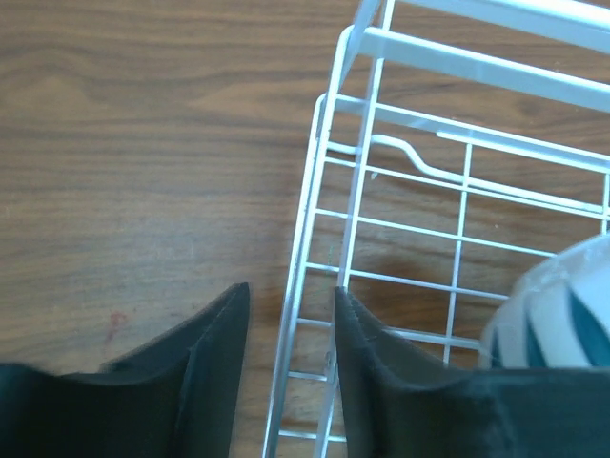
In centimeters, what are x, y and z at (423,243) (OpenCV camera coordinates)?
(7.2, 0.7, 23.7)

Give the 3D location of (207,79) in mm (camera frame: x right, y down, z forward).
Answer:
(-64, -94, 228)

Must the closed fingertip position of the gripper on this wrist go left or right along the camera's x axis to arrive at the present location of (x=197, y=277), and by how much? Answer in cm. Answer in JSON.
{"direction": "left", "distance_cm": 5.8}

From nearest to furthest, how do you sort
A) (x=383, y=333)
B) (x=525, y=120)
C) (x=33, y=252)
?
(x=383, y=333) < (x=33, y=252) < (x=525, y=120)

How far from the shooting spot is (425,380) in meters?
0.06

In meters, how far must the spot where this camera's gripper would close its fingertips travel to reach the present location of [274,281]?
0.07

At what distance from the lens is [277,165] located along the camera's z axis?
9.01 inches

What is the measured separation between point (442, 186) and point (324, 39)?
4.84 inches

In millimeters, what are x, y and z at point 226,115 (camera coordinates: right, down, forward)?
(-52, -71, 228)

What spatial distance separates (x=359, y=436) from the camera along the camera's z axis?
0.240ft

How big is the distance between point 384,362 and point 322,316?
0.15 m

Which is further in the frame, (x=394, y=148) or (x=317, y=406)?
(x=394, y=148)

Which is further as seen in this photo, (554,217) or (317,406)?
(554,217)

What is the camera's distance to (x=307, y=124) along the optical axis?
0.23 meters

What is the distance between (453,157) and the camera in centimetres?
24.5

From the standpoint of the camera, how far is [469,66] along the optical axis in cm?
13.2

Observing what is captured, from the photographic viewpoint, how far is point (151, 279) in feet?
0.70

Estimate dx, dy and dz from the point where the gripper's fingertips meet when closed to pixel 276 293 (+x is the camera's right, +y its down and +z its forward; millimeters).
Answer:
(-12, 12, 73)

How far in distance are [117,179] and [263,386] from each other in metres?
0.15

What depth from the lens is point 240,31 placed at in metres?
0.23

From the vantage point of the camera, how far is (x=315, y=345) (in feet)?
0.73

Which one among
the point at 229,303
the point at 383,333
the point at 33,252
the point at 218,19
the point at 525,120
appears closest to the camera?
the point at 383,333

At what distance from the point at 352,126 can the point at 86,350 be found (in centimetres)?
20.4

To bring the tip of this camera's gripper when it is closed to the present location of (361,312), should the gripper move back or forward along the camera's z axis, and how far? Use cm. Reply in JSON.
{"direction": "back", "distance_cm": 3.8}

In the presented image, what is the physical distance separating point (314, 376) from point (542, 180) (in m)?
0.20

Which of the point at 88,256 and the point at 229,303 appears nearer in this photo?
the point at 229,303

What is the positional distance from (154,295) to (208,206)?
0.06 meters
